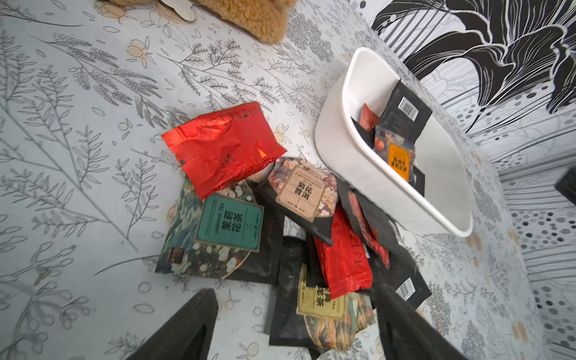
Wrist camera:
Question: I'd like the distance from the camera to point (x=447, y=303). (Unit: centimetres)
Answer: roughly 29.4 centimetres

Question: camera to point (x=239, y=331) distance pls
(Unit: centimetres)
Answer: roughly 14.6 centimetres

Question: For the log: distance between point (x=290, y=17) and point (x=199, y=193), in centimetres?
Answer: roughly 29.3 centimetres

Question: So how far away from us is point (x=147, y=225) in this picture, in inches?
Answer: roughly 5.4 inches

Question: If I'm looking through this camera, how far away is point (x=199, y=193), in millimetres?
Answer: roughly 153 millimetres

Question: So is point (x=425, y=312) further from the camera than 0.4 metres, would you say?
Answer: no

